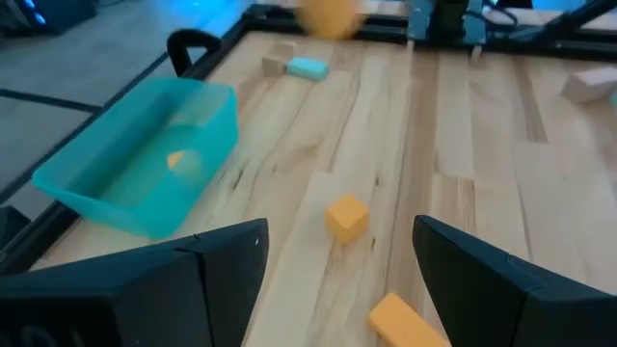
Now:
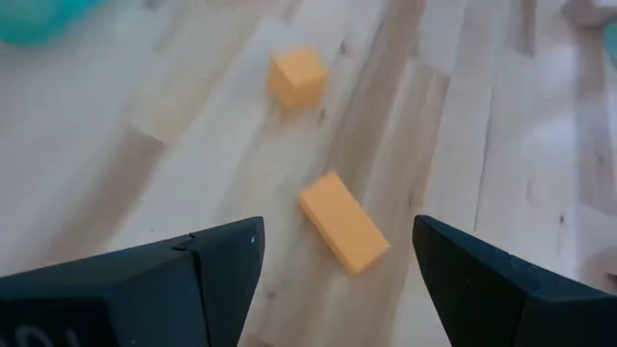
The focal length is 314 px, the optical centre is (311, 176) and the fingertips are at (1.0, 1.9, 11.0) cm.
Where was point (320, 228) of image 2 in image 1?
[392, 345]
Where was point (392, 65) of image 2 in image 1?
[421, 183]
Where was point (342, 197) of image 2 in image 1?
[404, 313]
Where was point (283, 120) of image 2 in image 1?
[343, 251]
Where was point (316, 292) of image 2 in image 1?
out of view
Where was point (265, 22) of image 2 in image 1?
[314, 176]
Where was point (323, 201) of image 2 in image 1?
[389, 319]
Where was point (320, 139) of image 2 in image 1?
[376, 261]
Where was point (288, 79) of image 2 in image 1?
[341, 225]
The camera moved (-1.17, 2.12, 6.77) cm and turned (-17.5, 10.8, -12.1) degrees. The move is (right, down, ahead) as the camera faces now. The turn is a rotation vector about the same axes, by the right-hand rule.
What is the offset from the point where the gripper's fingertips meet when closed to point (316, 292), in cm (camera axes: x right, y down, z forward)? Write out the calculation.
In image 1: out of view, so can't triangulate
Depth ~ 19.3 cm
Right of the camera = (x - centre x) * depth / focal length = (316 - 311) * 19.3 / 314 = 0.3 cm
Down from the camera = (y - centre y) * depth / focal length = (292 - 176) * 19.3 / 314 = 7.1 cm
Offset = (right, down, depth) - fingertips = (0.3, 7.1, 19.3) - (1.0, 1.9, 11.0) = (-0.7, 5.2, 8.3) cm
Between the fingers? no
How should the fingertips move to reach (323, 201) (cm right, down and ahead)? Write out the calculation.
In image 1: (389, 319)
Lens distortion: small
Corrected for the turn = (389, 319) rotated by (17.5, -10.8, 12.1) degrees = (306, 219)
Parallax in y = 219 - 201 = 18 px
Pixels from centre = 219 - 176 = 43 px
Depth = (focal length * move down - pixels from centre * move ahead) / parallax = (314 * 2.12 - 43 * 6.77) / 18 = (665.68 - 291.11) / 18 = 374.57 / 18 = 20.8 cm
Right of the camera = (x - centre x) * depth / focal length = (323 - 311) * 20.8 / 314 = 0.8 cm
Down from the camera = (y - centre y) * depth / focal length = (201 - 176) * 20.8 / 314 = 1.7 cm
Offset = (right, down, depth) - fingertips = (0.8, 1.7, 20.8) - (1.0, 1.9, 11.0) = (-0.2, -0.2, 9.8) cm
Between the fingers? no
